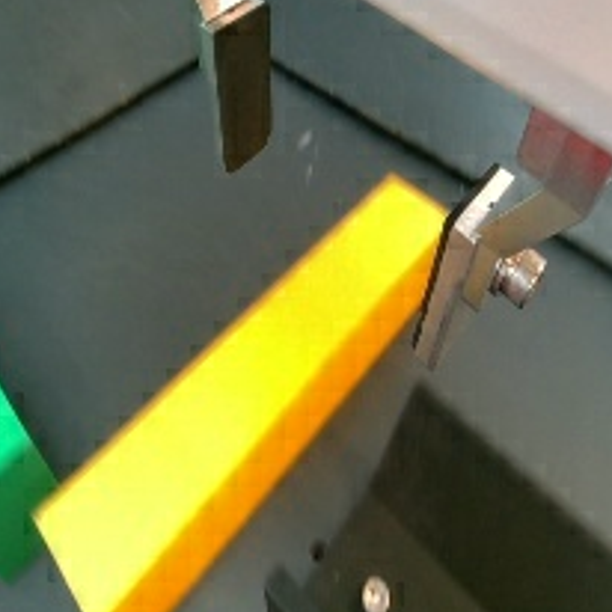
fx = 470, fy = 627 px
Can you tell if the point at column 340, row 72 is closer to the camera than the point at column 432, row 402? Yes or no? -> no
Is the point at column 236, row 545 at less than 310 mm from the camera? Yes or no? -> yes
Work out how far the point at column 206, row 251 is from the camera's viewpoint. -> 274 mm
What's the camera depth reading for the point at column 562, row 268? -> 271 mm
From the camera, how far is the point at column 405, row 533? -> 182 mm
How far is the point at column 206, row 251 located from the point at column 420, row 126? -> 162 mm
